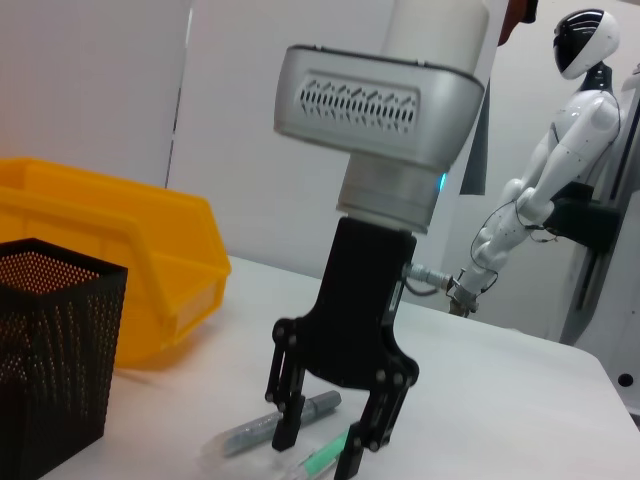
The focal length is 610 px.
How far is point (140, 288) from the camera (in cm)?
44.0
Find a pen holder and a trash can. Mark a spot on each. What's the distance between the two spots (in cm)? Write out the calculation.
Pen holder: pixel (50, 350), depth ≈ 30.9 cm
Trash can: pixel (120, 235), depth ≈ 43.2 cm
Offset in the image plane ≈ 5.9 cm
Depth offset = 43.2 - 30.9 = 12.3 cm
Distance = √(offset in the image plane² + depth offset²) = √(5.9² + 12.3²) = 13.6 cm
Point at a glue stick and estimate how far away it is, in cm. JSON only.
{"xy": [252, 434], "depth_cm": 39.6}
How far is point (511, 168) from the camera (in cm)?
243.3
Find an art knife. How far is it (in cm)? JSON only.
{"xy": [322, 460], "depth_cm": 37.9}
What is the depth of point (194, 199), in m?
0.554
